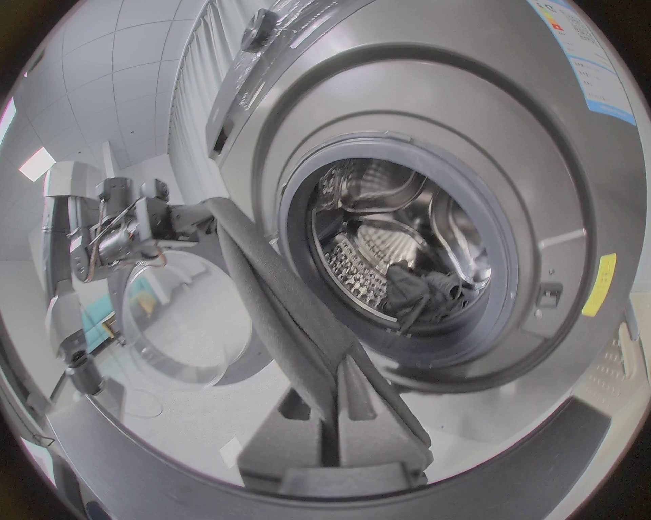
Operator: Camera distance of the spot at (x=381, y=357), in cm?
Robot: 27.3
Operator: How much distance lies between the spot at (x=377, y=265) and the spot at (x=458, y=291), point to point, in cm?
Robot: 29.0
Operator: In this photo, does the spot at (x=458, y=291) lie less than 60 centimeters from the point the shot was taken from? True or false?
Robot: True.
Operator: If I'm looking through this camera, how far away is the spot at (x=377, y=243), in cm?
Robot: 53.1
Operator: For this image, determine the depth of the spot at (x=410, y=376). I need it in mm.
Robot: 250
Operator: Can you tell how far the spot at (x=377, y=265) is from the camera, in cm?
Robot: 56.0
